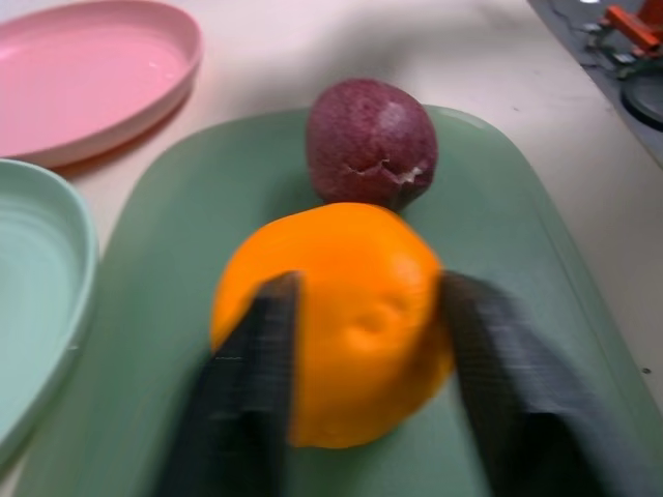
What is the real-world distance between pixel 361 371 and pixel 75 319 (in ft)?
0.413

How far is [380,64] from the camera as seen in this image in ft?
0.930

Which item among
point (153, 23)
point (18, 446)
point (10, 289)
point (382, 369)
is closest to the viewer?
point (382, 369)

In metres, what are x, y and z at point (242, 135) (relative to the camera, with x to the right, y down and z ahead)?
(-0.053, -0.069, 0.245)

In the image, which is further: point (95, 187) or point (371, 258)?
point (95, 187)

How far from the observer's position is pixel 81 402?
15.2cm

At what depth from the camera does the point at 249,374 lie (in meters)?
0.068

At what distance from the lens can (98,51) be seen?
321 mm

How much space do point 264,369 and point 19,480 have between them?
0.437 feet

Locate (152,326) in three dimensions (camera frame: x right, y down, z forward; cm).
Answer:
(-7.4, 3.2, 16.8)

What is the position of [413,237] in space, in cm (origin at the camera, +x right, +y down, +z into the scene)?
(2.5, -0.4, 12.4)

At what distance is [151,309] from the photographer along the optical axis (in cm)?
17.4

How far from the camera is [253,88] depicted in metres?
0.276

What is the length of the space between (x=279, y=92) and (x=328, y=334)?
8.42 inches

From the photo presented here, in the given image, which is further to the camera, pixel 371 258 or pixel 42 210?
pixel 42 210

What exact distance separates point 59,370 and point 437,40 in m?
0.309

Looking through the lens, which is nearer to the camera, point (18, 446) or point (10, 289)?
point (18, 446)

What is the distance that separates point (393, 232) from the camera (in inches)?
4.65

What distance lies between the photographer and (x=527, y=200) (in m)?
0.194

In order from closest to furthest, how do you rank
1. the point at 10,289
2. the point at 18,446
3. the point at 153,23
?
1. the point at 18,446
2. the point at 10,289
3. the point at 153,23

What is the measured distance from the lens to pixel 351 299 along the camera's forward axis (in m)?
0.102

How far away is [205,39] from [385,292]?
30.9cm

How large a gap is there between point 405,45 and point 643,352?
24.9cm
